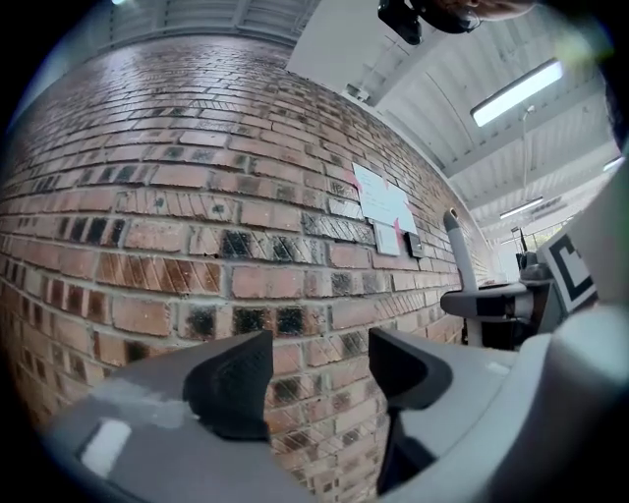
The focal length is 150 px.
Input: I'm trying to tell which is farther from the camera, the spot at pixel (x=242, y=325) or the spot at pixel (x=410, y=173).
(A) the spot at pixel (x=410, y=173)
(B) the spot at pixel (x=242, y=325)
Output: (A)
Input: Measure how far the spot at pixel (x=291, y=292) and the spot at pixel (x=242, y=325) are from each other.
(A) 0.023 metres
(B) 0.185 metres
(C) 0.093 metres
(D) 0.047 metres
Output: (C)
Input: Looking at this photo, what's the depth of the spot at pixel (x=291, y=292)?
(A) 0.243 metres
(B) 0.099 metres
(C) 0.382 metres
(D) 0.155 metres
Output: (A)
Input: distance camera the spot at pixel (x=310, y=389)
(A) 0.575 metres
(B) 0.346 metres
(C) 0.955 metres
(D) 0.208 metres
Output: (D)
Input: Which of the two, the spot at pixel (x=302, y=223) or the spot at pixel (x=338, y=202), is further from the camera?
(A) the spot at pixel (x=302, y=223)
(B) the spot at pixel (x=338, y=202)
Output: (B)
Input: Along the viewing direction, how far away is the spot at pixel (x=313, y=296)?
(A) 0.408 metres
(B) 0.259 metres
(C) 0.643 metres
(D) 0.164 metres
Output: (B)
